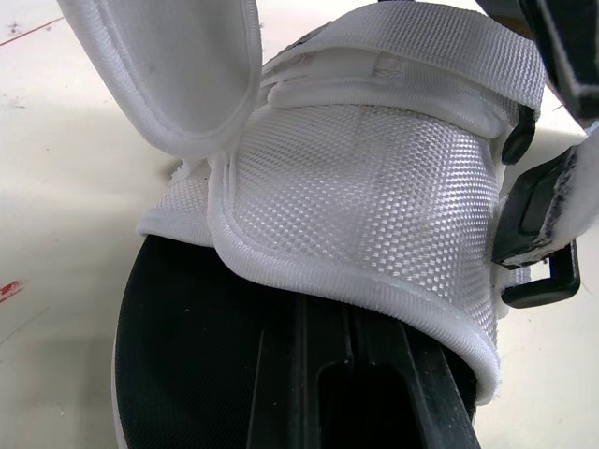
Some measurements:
the black plastic buckle near column 524, row 215 distance from viewpoint: 7 cm
the spot at pixel column 65, row 294 distance from viewpoint: 11 cm
the spot at pixel column 53, row 383 distance from viewpoint: 10 cm
the spot at pixel column 121, row 219 distance from viewpoint: 14 cm
